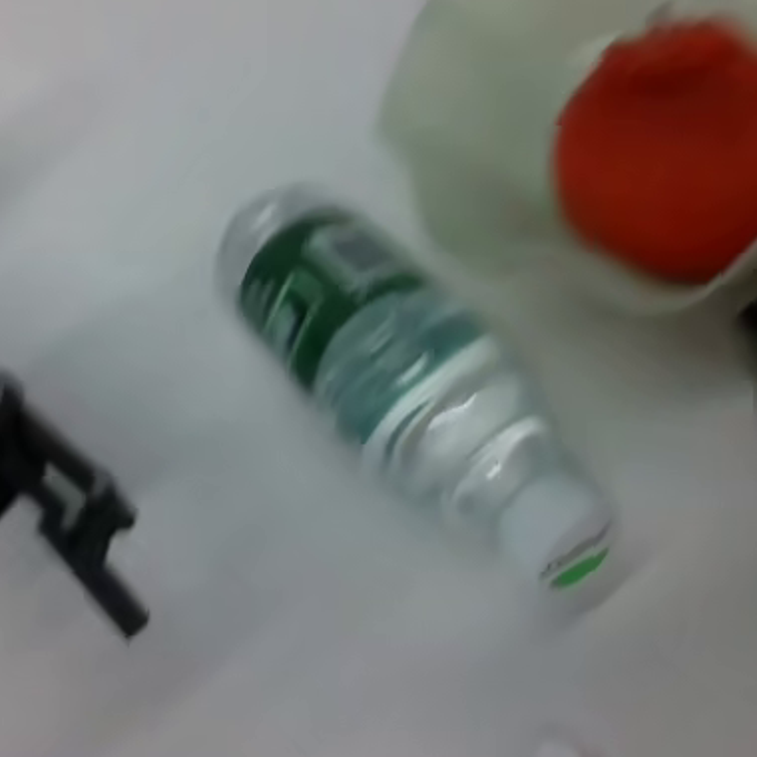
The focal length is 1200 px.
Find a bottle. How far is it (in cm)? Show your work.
Location: (407, 373)
Opposite edges: (354, 443), (489, 333)
Span in the image = √((489 - 354)² + (443 - 333)²) = 174 px
Real span ≈ 5.4 cm
Depth = focal length · real span / span in the image = 1200 · 5.4 / 174 = 37.2 cm
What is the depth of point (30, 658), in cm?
42.4
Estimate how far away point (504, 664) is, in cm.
35.1
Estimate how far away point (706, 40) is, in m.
0.366
